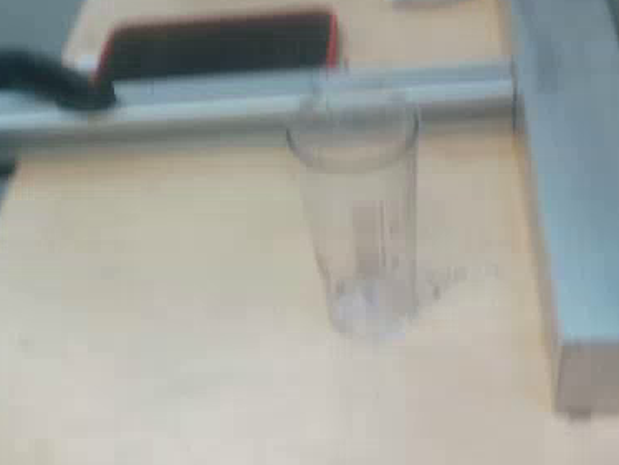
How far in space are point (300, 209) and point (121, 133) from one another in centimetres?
12.0

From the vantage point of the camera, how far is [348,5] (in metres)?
0.656

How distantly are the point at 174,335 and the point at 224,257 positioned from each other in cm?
5.3

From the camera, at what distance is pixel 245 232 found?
51.6 cm

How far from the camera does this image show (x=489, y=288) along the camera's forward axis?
47.3 centimetres

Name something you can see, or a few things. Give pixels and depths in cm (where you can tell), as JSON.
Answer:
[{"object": "measuring glass", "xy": [353, 217]}, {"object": "wooden table", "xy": [149, 374], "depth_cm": 45.7}, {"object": "aluminium rail", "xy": [133, 116], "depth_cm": 55.8}]

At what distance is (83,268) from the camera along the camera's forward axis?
51.0 cm

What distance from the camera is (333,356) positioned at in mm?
453

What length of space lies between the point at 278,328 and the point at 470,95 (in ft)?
0.555

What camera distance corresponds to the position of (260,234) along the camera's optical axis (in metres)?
0.514

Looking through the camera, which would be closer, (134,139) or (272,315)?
(272,315)

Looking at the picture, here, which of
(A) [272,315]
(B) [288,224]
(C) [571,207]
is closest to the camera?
(C) [571,207]

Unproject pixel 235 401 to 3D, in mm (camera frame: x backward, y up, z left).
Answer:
(-441, -74, 32)

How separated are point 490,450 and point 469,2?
0.331m

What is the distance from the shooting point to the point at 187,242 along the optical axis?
0.516m

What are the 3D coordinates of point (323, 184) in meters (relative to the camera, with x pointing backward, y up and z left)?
(-0.386, 0.019, -0.005)

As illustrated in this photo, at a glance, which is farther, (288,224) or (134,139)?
(134,139)

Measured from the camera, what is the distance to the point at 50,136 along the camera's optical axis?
0.571 metres
